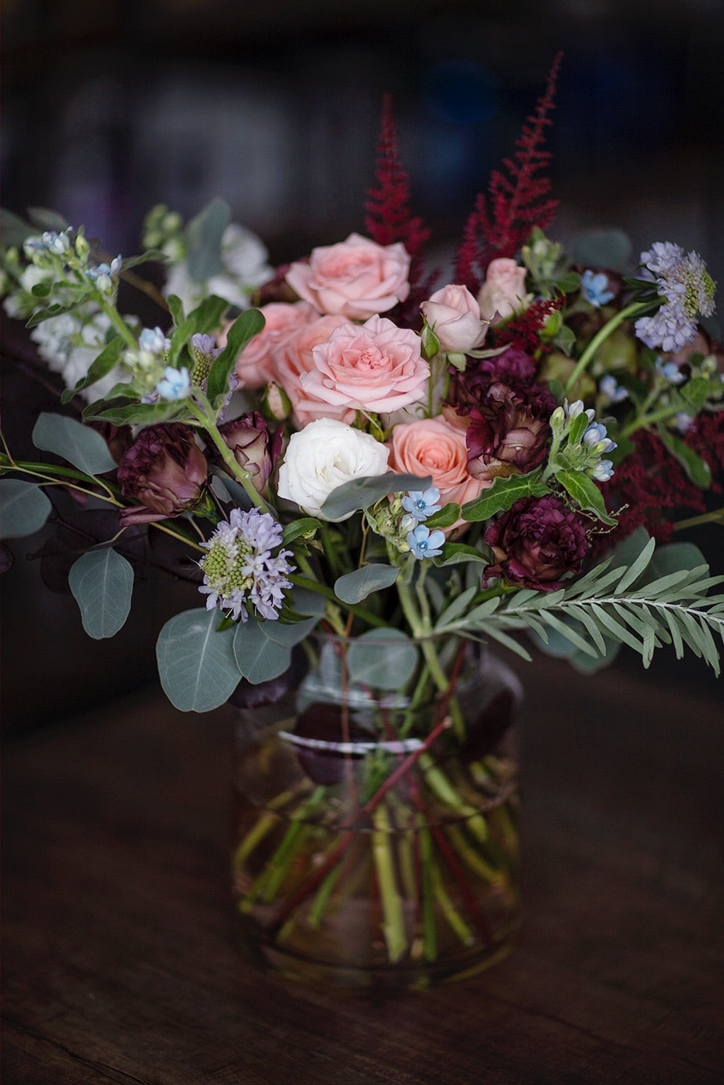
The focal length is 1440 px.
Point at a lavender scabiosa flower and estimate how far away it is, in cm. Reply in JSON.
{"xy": [247, 566], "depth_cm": 66.9}
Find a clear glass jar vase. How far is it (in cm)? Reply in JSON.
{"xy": [377, 823], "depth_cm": 84.0}
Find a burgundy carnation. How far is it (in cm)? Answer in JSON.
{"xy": [536, 544], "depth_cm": 68.1}
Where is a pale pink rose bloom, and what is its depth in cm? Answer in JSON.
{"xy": [368, 368], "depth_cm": 69.0}
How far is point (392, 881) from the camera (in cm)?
84.4
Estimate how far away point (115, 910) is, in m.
0.930
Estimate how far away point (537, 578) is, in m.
0.692
